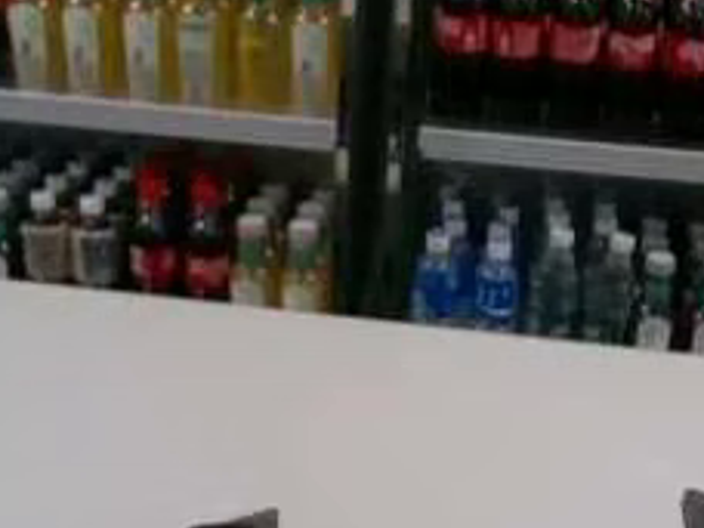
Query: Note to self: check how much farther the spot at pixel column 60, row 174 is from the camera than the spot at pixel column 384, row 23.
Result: 0.39 meters
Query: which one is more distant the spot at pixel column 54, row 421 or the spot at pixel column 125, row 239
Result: The spot at pixel column 125, row 239
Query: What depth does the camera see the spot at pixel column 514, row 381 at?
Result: 0.57 meters
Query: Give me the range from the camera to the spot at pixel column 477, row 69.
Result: 1.29 meters
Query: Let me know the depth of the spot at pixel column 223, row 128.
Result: 1.33 meters
